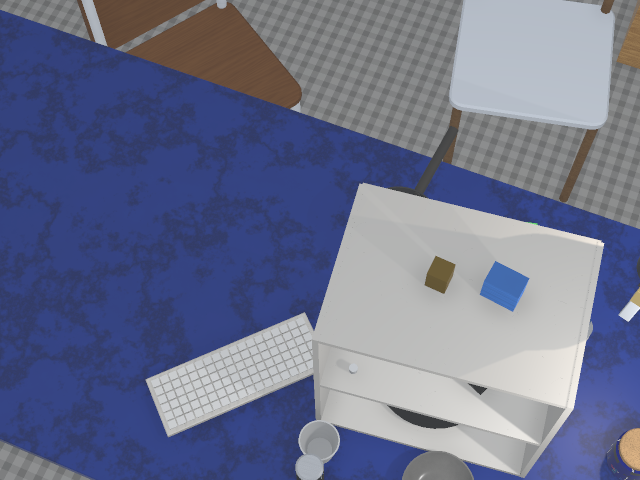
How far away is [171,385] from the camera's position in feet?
6.970

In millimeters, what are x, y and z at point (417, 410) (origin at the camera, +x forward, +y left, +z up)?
(1868, -175, -306)

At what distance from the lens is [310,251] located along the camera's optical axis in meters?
2.272

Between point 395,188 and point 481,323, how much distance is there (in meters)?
0.600

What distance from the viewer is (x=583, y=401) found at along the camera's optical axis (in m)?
2.118

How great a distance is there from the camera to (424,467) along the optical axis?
6.726 ft

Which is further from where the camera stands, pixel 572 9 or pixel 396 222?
pixel 572 9

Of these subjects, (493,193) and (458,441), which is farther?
(493,193)

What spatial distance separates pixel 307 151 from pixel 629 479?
98.6 centimetres

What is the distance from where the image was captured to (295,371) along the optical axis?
2135 millimetres

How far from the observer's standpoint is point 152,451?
2082 millimetres

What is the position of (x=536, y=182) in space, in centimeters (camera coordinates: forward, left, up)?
(330.0, -68.6, 18.2)

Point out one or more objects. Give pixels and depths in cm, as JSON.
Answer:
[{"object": "keyboard", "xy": [233, 375], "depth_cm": 213.2}]

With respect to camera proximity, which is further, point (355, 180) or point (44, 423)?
point (355, 180)

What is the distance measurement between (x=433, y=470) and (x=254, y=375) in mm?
407

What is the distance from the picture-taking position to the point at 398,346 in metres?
1.680

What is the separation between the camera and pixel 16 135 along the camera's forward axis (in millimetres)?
2411

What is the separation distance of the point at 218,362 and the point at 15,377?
422 millimetres
